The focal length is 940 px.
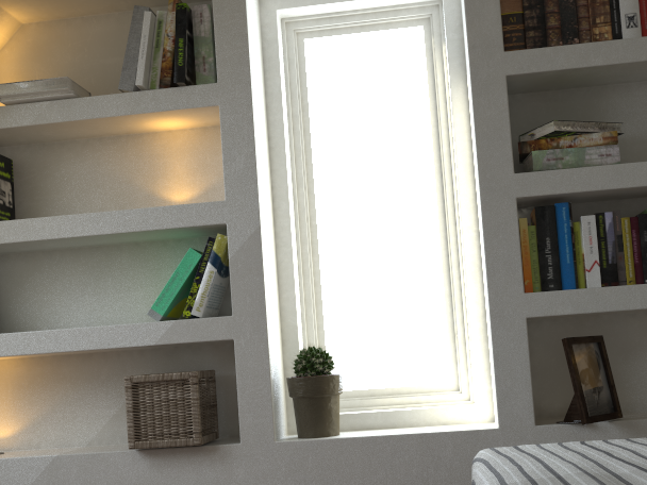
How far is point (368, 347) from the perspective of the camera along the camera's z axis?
113 inches

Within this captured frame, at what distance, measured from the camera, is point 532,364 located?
104 inches

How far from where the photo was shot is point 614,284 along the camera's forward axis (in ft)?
8.12

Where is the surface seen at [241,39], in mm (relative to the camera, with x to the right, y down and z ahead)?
(-230, -564, 2652)

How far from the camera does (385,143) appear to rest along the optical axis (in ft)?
9.62

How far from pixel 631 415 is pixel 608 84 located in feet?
3.08

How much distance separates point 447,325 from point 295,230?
0.54 m

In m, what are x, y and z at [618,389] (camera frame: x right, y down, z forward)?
(0.83, 0.41, 2.60)

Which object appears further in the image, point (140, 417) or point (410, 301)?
point (410, 301)

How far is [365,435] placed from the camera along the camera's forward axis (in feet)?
8.20

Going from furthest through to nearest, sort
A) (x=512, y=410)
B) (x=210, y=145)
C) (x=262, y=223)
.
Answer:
1. (x=210, y=145)
2. (x=262, y=223)
3. (x=512, y=410)

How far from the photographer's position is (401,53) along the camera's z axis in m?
2.96

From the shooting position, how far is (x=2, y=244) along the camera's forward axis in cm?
269

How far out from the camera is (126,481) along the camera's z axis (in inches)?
101

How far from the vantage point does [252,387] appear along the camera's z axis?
2536mm

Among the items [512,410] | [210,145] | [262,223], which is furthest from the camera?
[210,145]

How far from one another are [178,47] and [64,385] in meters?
1.06

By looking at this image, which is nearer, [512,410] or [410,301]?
[512,410]

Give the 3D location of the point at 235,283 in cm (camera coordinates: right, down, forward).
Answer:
(-24, 11, 258)

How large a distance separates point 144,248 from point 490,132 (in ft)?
3.54

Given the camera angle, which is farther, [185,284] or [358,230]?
[358,230]

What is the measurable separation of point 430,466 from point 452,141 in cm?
97

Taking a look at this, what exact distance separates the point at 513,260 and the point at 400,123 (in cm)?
67
